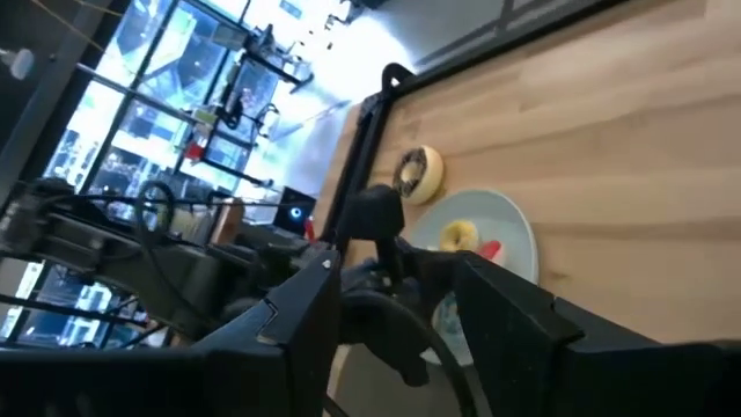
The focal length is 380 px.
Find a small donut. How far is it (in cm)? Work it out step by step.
Location: (459, 235)
Edge pixels: (440, 235), (478, 235)
Apparent size = 478 − 440 = 38 px
Real size ≈ 4.3 cm
Distance from the camera = focal length × real size ÷ apparent size = 380 × 4.3 ÷ 38 = 43.0 cm
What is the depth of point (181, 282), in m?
0.31
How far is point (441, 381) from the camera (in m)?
0.38
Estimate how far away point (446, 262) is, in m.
0.35
